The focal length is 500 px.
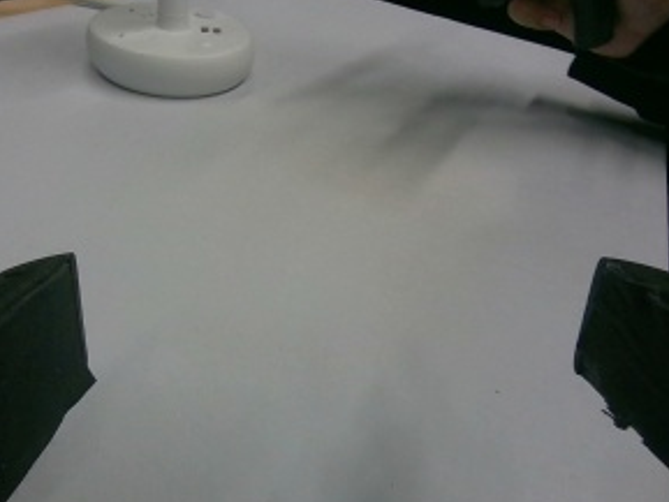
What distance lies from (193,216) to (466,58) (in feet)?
1.189

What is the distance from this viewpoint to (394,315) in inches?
8.57

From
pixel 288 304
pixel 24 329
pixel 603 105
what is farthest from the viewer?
pixel 603 105

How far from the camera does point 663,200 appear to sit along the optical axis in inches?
13.62

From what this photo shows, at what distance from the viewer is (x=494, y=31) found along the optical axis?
1.953 feet

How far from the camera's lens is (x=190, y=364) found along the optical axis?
17.8 cm

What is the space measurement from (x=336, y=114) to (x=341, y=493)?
264 millimetres

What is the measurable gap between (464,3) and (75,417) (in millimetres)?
634

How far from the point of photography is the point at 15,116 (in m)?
0.280

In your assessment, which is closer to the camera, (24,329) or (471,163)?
(24,329)

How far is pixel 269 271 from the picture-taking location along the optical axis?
223mm

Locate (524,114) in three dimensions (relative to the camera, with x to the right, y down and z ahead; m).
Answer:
(0.149, -0.109, 0.417)

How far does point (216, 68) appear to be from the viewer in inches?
13.02

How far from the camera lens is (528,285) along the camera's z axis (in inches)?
9.88

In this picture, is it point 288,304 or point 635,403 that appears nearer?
point 635,403

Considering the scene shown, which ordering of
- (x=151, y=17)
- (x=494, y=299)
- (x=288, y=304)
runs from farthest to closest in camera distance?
(x=151, y=17)
(x=494, y=299)
(x=288, y=304)

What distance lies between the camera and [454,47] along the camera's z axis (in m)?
0.523

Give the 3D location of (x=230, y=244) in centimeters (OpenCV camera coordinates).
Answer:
(-4.9, -0.3, 23.2)

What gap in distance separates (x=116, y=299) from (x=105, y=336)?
0.062 feet

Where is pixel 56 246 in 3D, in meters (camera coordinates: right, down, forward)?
(-0.122, -0.002, 0.209)

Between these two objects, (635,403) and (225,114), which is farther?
(225,114)

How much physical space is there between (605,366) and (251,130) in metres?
0.269

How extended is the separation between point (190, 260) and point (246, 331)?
0.047 meters
